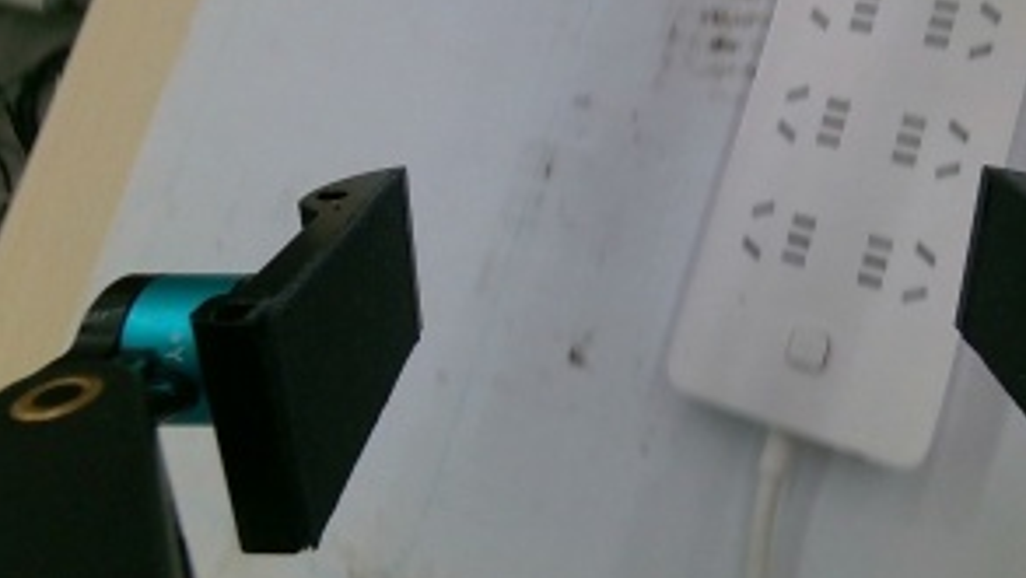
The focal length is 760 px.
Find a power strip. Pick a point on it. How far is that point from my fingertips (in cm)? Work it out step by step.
Where the fingertips would meet: pixel (688, 257), depth ≈ 11.4 cm
Power strip: pixel (817, 338), depth ≈ 24.6 cm
Forward = object depth - fingertip depth = 24.6 - 11.4 = 13.2 cm
Right of the fingertips ≈ 5.3 cm
Down from the fingertips ≈ 3.5 cm
Distance = √(forward² + right² + down²) = √(13.2² + 5.3² + 3.5²) = 14.6 cm
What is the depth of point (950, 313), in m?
0.239
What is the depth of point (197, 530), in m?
0.321
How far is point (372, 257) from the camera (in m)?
0.095
